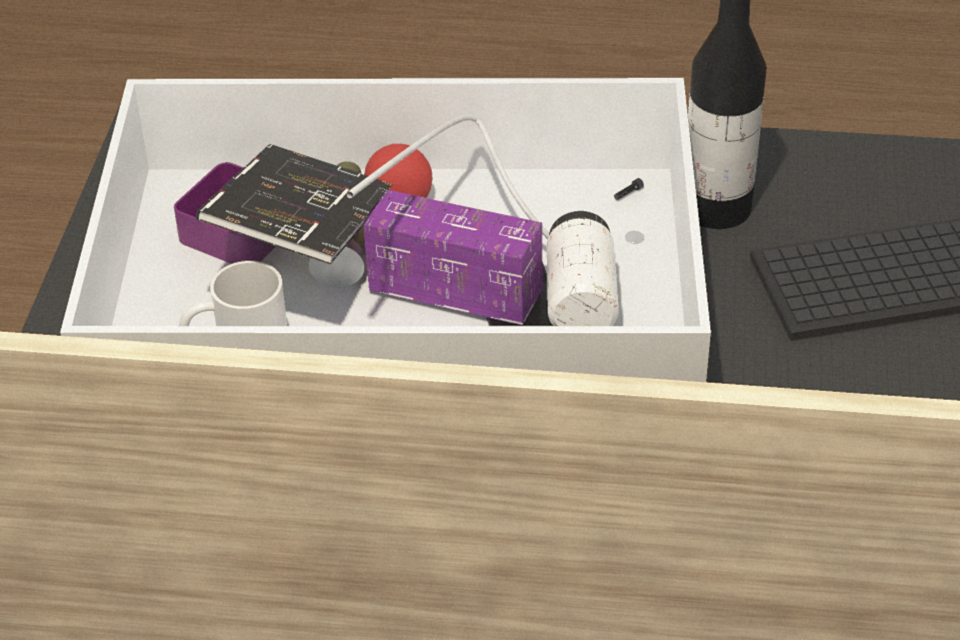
**Tell me the distance between the camera and the box at [454, 256]. Report lengths in centimeters.**
186 centimeters

**Tell me the distance between the camera and the book at [294, 203]. Report lengths in centimeters.**
186 centimeters

**Tell me the distance between the camera and the jar at [581, 272]. Report lengths in centimeters.**
183 centimeters

**Tell me the distance between the camera and the bolt at [630, 188]. Report lengths in centimeters.**
205 centimeters

**Tell me the distance between the camera and point [455, 343]. Report lengths in centimeters.**
174 centimeters

**Tell me the distance between the camera and point [548, 254]. Report lengths in centimeters.**
189 centimeters

**Tell me by how much point [689, 44] is farther from the camera than point [535, 319]. Report lengths in centimeters.**
175 centimeters

